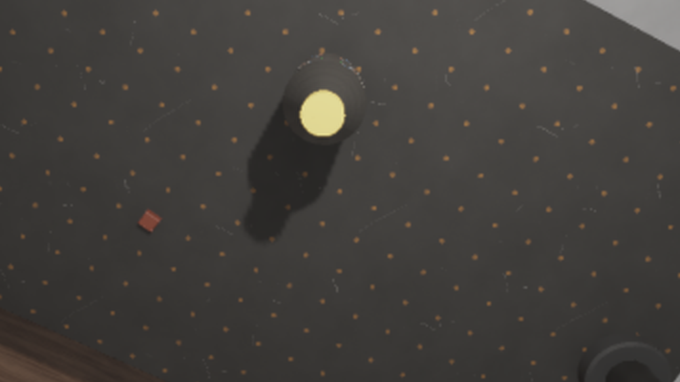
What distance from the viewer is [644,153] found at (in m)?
0.543

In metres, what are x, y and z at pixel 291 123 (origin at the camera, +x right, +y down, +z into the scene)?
(-0.038, -0.054, 0.414)

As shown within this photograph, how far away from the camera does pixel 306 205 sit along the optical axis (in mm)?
559

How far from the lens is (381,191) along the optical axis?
1.820 feet

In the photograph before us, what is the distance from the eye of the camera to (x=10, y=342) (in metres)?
0.727

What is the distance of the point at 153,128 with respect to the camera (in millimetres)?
533

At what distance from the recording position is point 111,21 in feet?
1.640

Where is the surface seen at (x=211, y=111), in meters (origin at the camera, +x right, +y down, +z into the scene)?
(-0.129, -0.080, 0.528)

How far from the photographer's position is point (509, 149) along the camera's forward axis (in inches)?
21.31

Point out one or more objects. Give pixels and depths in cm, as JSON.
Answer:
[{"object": "block", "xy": [149, 220], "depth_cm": 55.4}]

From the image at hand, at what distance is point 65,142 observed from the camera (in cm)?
53.7
